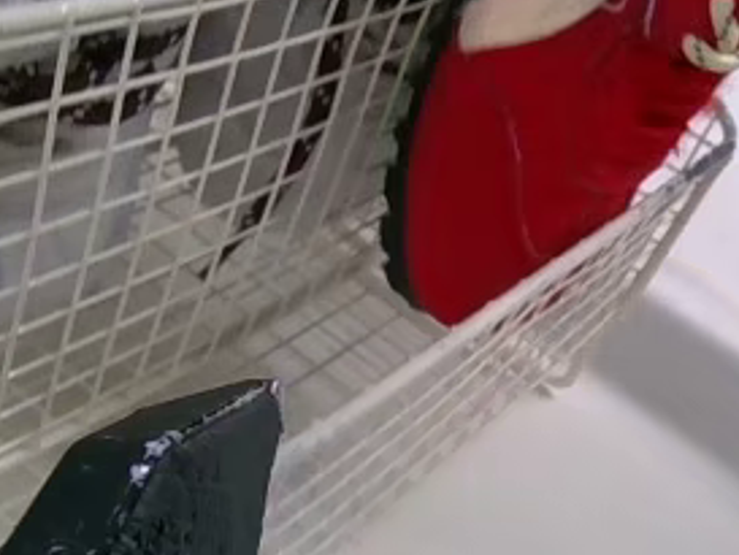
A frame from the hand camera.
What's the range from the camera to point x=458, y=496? 32.0 centimetres.
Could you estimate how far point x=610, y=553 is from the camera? 32.3 centimetres.
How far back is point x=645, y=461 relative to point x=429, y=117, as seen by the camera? 11.3 centimetres.
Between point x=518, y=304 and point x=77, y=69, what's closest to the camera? Point x=77, y=69.
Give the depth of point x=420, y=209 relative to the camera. 26.4 centimetres.
